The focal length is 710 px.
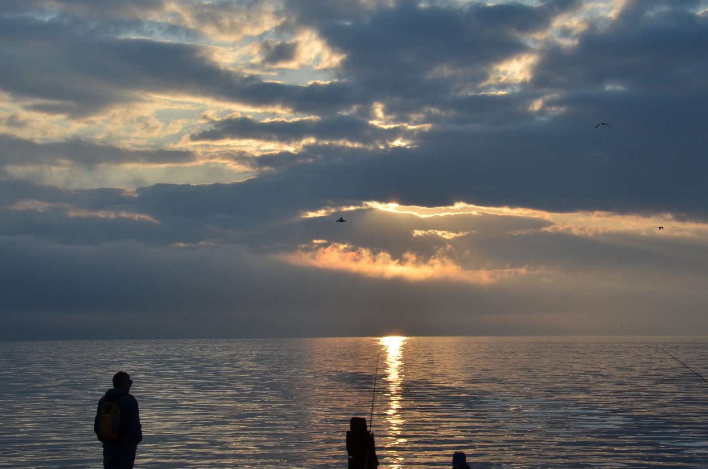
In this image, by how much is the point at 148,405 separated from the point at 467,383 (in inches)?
879

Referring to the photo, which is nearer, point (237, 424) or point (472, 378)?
point (237, 424)

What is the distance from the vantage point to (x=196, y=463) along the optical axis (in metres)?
19.1

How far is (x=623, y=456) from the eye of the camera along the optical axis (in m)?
19.7

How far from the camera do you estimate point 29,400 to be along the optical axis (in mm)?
38012

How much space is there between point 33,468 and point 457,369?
52563mm

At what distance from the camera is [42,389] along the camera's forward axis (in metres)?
46.1

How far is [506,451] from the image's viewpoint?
20521mm

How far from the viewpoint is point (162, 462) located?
762 inches

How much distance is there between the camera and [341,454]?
67.3 feet

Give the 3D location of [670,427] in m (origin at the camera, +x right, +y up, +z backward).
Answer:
(11.55, -7.05, -25.33)

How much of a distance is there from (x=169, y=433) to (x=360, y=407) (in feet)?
35.7

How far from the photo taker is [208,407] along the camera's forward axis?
3337 cm

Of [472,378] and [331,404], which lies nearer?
[331,404]

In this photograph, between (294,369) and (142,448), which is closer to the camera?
(142,448)

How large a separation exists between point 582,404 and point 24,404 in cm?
2734

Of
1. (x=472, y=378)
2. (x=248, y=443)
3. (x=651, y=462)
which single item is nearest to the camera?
(x=651, y=462)

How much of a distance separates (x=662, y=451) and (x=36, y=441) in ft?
64.4

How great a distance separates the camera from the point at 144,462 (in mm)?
19441

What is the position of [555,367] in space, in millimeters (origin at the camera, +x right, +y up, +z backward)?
(20478, -13502, -71255)

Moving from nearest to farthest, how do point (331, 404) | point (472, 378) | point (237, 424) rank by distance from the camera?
point (237, 424) < point (331, 404) < point (472, 378)

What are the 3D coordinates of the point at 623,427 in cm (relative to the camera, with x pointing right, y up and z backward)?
(980, -705, -2540)

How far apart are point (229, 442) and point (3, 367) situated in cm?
6842
